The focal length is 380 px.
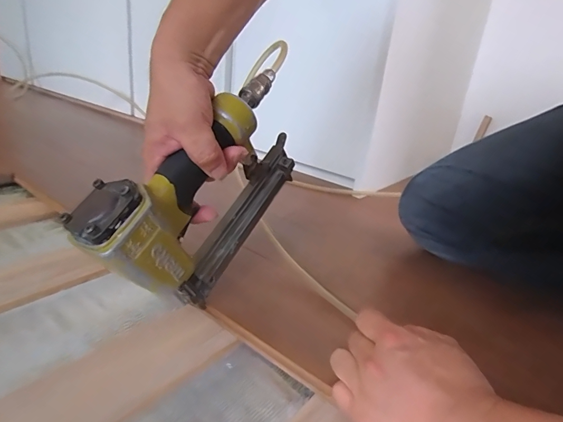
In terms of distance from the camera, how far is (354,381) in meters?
0.296

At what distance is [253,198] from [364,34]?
16.95 inches

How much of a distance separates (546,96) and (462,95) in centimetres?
21.8

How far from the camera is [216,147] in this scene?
0.327 meters

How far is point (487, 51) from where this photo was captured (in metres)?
1.136

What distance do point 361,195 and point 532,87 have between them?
70.4 cm

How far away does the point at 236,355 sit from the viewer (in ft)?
1.224

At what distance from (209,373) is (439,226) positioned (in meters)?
0.331

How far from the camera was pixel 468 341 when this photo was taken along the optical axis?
0.424m

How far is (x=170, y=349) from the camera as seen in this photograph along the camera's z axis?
0.363 meters

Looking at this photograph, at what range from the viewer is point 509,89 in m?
1.121

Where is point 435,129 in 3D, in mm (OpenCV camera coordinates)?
(458, -243, 1127)

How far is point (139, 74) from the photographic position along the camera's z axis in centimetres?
121.5

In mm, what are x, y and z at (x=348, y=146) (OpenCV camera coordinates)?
(135, -130, 763)

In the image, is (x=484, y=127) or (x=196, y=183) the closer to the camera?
(x=196, y=183)

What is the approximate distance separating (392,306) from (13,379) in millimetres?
385

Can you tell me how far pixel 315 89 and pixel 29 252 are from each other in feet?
1.709

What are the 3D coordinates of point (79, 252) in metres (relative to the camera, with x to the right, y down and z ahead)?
(-0.268, 0.056, 0.503)

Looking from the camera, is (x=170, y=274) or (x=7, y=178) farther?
(x=7, y=178)

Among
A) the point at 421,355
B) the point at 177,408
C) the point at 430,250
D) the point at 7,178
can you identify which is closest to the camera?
the point at 421,355

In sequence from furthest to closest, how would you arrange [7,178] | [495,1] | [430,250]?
[495,1]
[7,178]
[430,250]

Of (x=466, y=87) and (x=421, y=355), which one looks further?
(x=466, y=87)

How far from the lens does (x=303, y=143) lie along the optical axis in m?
0.731
